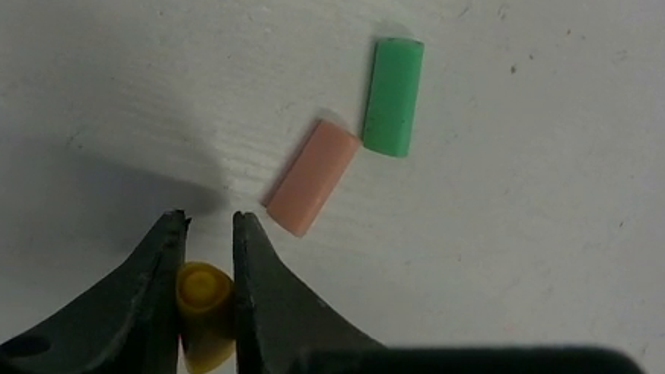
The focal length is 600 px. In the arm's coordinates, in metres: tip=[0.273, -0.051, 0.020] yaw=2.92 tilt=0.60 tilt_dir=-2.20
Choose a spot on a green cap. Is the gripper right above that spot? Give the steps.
Green cap: pixel (396, 75)
Going straight down, the gripper lands at: (210, 206)
Error right in the picture ≈ 0.049 m
Error up in the picture ≈ 0.035 m
Picture right, in the arm's axes = (cos(yaw), sin(yaw)) = (cos(2.92), sin(2.92)) = (-0.976, 0.220)
Picture up, in the arm's axes = (-sin(yaw), cos(yaw)) = (-0.220, -0.976)
Move = error right · picture right + error up · picture up = 0.049 · (-0.976, 0.220) + 0.035 · (-0.220, -0.976) = (-0.056, -0.023) m
Goal = tip + move = (0.273, -0.051) + (-0.056, -0.023) = (0.217, -0.074) m
Distance to move = √((-0.056)² + (-0.023)²) = 0.061 m
Lined up (within 0.02 m)? 0.061 ≥ 0.02, so no
